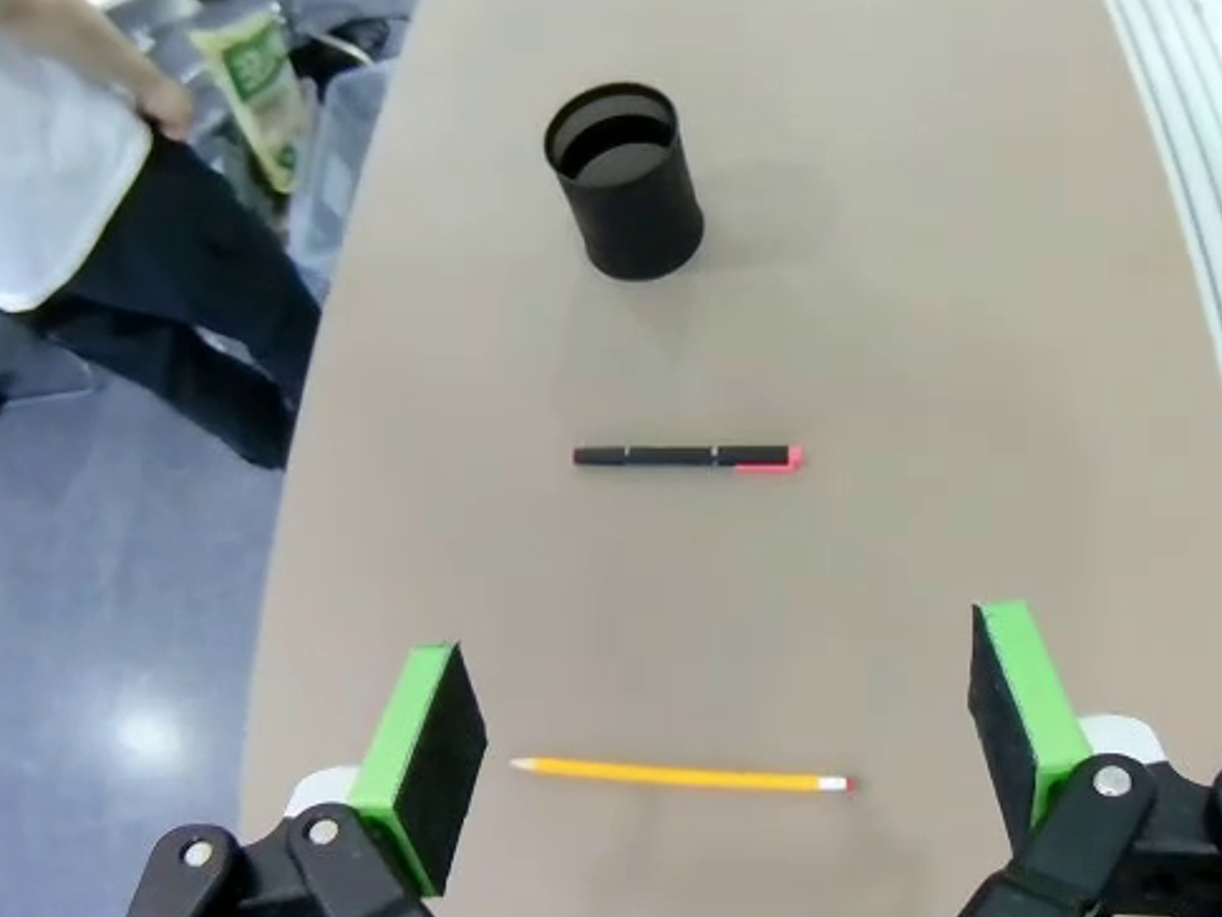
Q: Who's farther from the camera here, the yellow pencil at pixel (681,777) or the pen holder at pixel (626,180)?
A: The pen holder
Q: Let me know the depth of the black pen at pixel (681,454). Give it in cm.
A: 52.6 cm
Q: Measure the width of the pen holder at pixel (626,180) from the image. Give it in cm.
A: 7.5 cm
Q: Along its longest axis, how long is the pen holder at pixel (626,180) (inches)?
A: 5.1 in
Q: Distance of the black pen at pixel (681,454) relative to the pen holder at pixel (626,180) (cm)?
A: 17.5 cm
